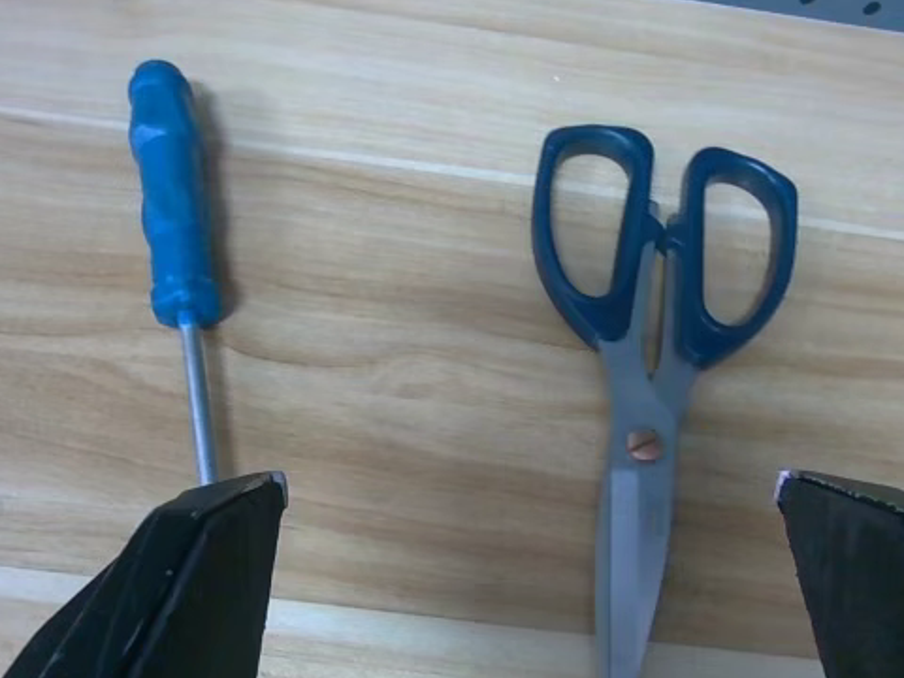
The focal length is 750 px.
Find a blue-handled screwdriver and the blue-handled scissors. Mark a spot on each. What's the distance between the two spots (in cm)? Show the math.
Blue-handled screwdriver: at (172, 206), depth ≈ 19.9 cm
Blue-handled scissors: at (641, 486), depth ≈ 19.1 cm
Gap in the image plane ≈ 14.5 cm
Depth gap = 19.9 - 19.1 = 0.8 cm
Total distance = √(gap in the image plane² + depth gap²) = √(14.5² + 0.8²) = 14.5 cm
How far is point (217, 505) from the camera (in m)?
0.081
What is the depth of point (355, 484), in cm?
19.4
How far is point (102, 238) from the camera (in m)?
0.212
